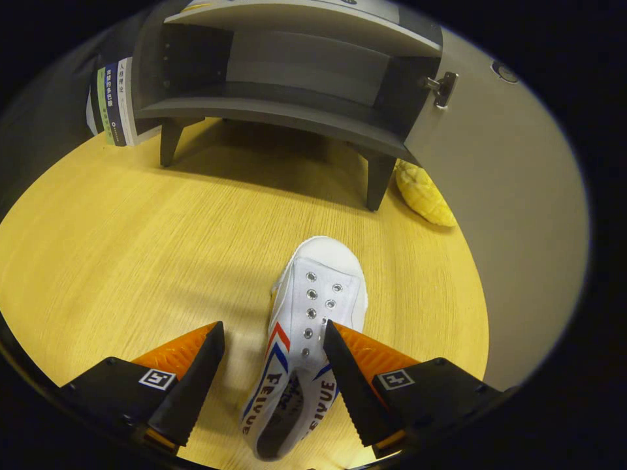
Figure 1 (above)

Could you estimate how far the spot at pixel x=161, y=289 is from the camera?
About 15.2 centimeters.
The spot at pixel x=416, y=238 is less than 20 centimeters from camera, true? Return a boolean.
False
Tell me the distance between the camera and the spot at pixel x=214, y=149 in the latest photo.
About 30.7 centimeters.
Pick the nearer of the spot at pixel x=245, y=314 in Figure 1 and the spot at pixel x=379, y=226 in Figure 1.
The spot at pixel x=245, y=314 in Figure 1.
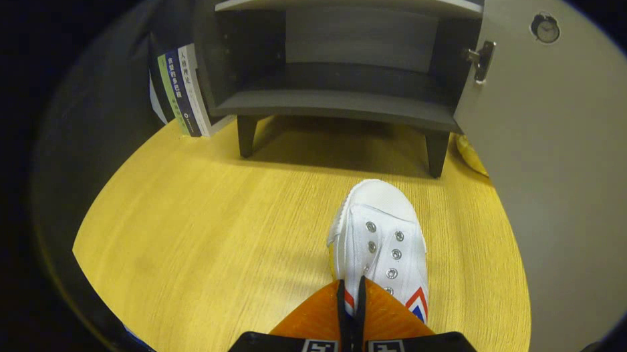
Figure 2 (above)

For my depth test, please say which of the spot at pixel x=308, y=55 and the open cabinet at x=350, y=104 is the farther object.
The spot at pixel x=308, y=55.
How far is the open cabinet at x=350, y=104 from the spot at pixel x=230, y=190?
About 22.3 centimeters.
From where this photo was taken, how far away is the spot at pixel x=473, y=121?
About 17.8 centimeters.
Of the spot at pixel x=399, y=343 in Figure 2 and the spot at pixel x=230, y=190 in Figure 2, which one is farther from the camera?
The spot at pixel x=230, y=190 in Figure 2.
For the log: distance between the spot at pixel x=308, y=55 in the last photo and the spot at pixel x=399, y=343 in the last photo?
About 57.9 centimeters.
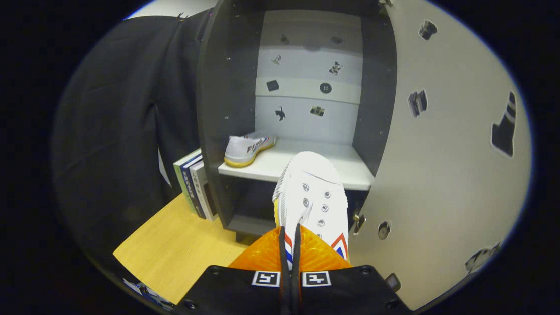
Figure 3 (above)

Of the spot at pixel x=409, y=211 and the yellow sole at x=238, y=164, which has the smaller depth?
The spot at pixel x=409, y=211.
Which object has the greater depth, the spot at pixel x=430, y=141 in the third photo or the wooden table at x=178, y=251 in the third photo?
The wooden table at x=178, y=251 in the third photo.
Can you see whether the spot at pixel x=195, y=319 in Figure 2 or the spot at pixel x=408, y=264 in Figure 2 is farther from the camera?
The spot at pixel x=195, y=319 in Figure 2.
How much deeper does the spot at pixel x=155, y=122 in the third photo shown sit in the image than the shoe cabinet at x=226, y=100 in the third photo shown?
About 35.0 centimeters.
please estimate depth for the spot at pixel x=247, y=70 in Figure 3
About 40.3 centimeters.
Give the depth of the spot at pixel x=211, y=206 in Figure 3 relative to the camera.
About 51.1 centimeters.
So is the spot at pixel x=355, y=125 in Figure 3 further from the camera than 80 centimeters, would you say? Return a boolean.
False
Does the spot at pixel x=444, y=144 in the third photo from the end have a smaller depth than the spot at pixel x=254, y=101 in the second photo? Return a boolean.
True
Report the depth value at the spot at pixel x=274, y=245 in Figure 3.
About 10.5 centimeters.
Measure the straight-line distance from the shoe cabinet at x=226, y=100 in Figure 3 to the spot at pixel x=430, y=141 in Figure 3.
About 38.1 centimeters.
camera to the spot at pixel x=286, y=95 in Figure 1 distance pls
About 25.8 centimeters.
